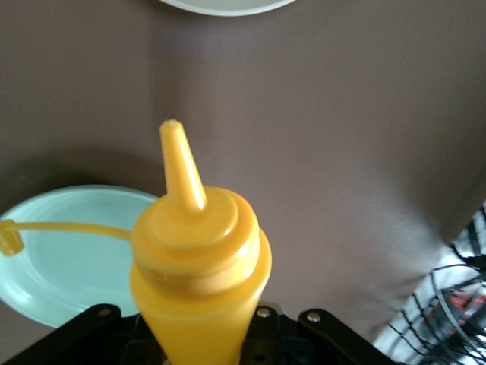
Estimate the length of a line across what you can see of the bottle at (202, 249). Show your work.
Physical size ≈ 5.7 cm
Edges: (132, 231), (270, 268)
Size in pixels = √((270 − 132)² + (268 − 231)²) = 143 px
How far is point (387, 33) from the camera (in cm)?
22.7
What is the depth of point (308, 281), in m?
0.387
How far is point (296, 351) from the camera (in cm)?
10.1
